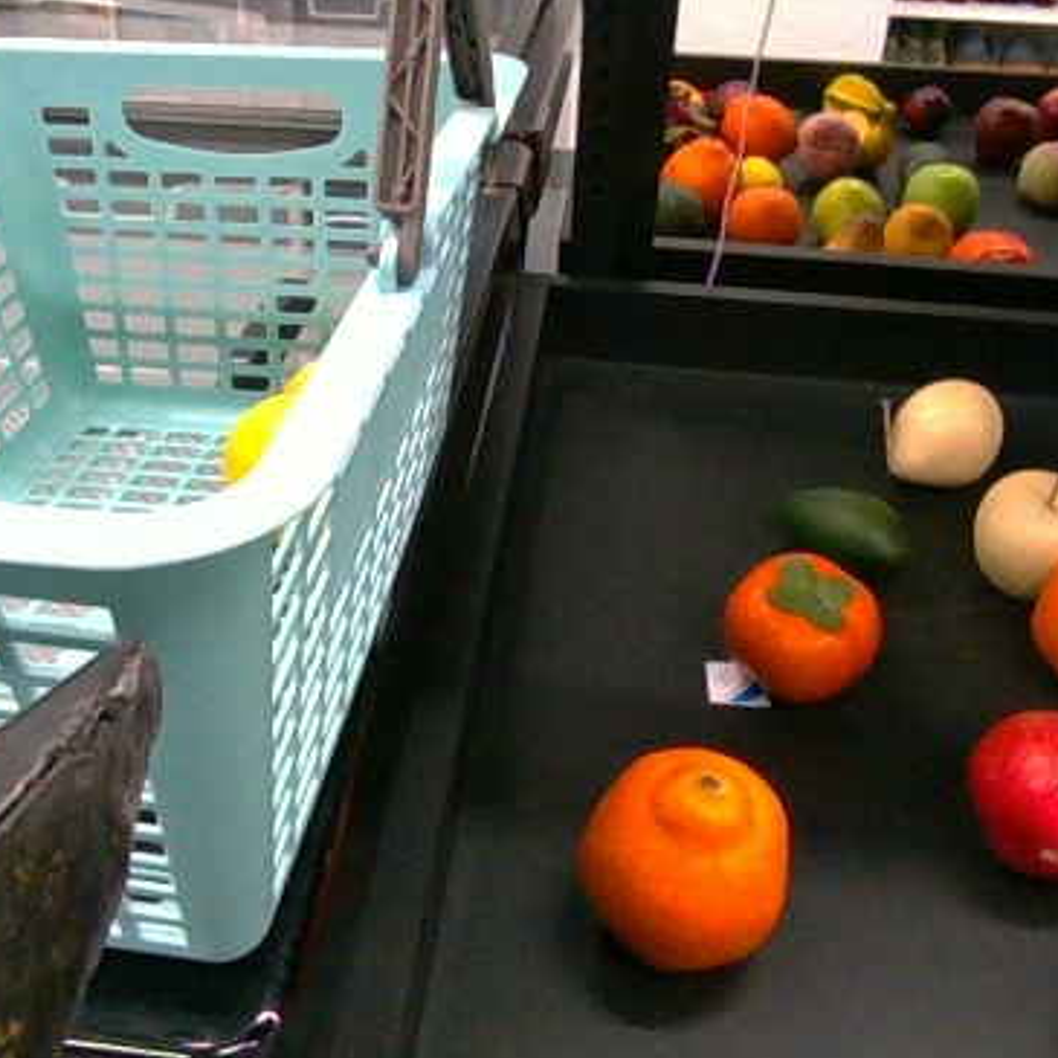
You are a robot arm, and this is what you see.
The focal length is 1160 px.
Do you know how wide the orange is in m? Somewhere near 0.092 m.
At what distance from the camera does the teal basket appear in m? Maybe 0.573 m.
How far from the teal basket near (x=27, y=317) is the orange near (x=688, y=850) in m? About 0.403 m apart.
